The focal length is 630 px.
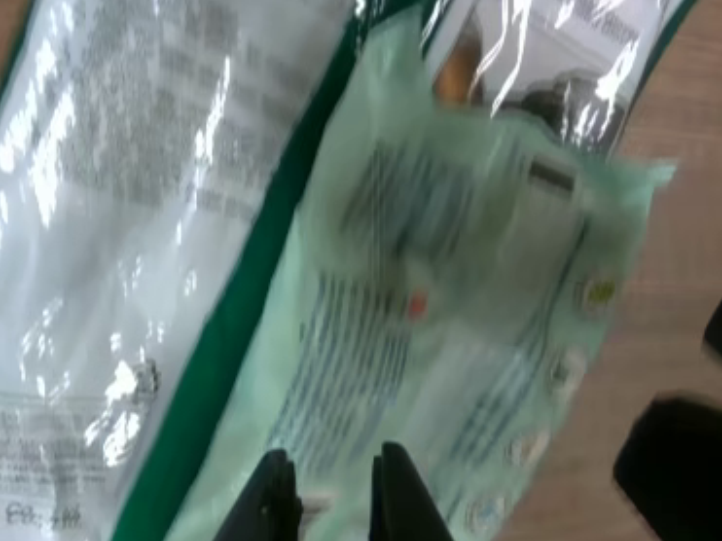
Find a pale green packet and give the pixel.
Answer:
[493,296]

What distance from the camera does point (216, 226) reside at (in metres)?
0.135

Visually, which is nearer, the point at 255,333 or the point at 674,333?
the point at 255,333

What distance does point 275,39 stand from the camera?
0.421 feet

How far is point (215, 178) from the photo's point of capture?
0.132 m

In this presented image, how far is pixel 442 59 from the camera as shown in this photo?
0.468 feet

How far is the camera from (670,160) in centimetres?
17.9

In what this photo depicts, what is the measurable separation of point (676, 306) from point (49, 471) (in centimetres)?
18.1

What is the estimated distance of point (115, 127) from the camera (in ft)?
0.399

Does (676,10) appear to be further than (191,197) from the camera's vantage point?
Yes

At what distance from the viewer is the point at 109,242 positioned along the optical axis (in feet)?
0.419

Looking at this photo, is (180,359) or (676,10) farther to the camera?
(676,10)

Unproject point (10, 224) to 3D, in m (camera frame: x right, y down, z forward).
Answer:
(-0.068, -0.009, 0.120)

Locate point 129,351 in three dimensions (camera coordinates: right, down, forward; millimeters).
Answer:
(-51, 18, 137)

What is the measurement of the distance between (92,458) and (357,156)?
3.60 inches

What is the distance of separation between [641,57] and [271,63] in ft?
0.323

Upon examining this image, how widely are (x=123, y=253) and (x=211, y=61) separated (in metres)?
0.043

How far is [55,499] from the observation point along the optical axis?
0.141 m
